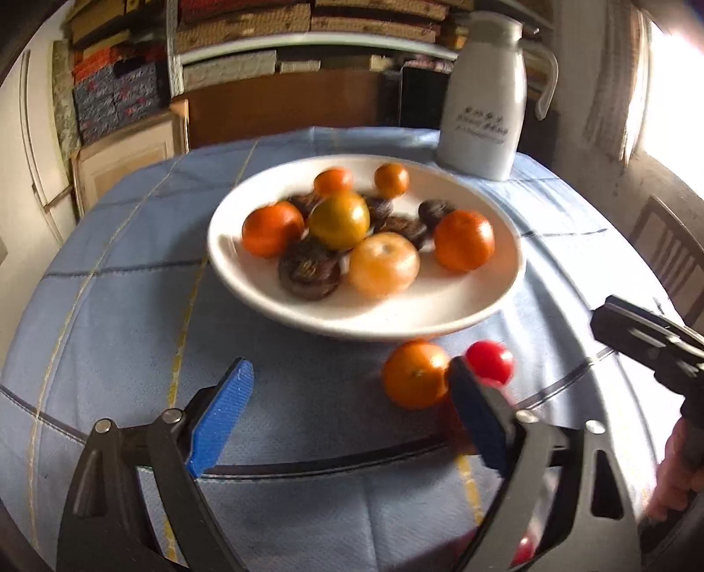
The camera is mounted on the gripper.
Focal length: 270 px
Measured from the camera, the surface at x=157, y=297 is 7.1 in away.
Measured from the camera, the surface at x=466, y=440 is 4.1 in away.
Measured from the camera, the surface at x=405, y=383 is 4.8 in away.
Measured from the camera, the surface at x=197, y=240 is 9.1 in away.
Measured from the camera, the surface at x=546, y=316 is 7.1 in away.
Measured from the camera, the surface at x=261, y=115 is 34.5 in away.
